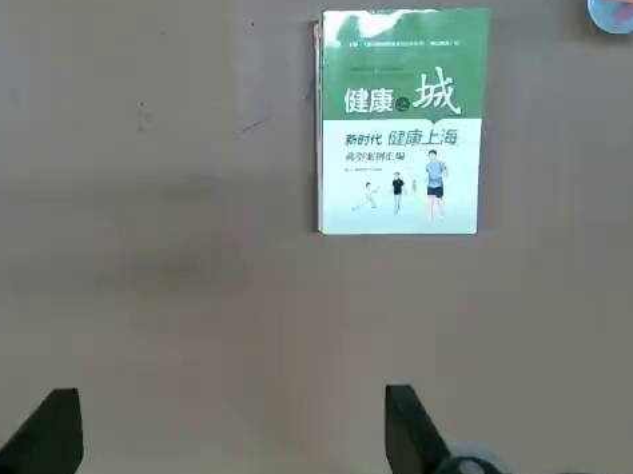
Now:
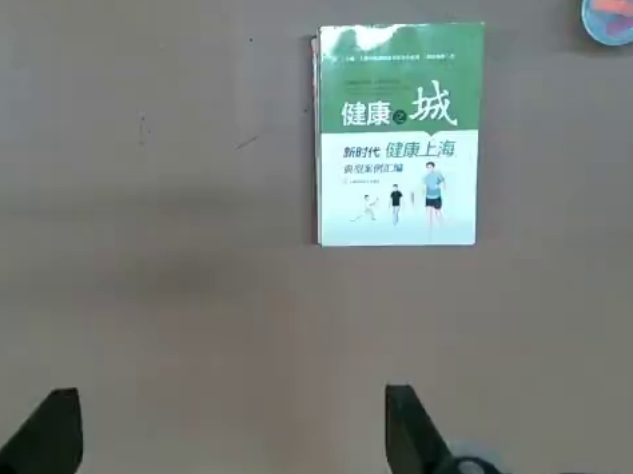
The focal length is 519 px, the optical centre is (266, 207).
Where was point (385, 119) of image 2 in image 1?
[387, 106]
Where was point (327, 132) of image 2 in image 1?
[329, 119]
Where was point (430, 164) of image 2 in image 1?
[432, 153]
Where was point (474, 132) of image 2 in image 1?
[478, 121]
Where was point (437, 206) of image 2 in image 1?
[439, 194]
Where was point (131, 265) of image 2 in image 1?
[130, 251]
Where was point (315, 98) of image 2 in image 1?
[317, 84]
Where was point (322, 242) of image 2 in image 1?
[323, 230]
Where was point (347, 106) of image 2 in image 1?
[350, 92]
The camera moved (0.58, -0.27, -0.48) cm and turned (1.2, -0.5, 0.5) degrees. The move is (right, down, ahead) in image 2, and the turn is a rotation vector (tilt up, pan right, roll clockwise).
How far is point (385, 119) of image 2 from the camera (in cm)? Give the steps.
In image 1: (387, 106)
Lens distortion: small
Corrected for the turn = (387, 106) rotated by (-1.2, 0.5, -0.5) degrees = (390, 116)
Disparity in x = 390 - 385 = 5 px, too small to triangulate
Estimated depth ~ 56.3 cm
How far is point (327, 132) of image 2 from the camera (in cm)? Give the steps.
In image 1: (329, 119)
Lens distortion: small
Corrected for the turn = (329, 119) rotated by (-1.2, 0.5, -0.5) degrees = (333, 129)
Disparity in x = 333 - 327 = 6 px, too small to triangulate
Estimated depth ~ 56.6 cm
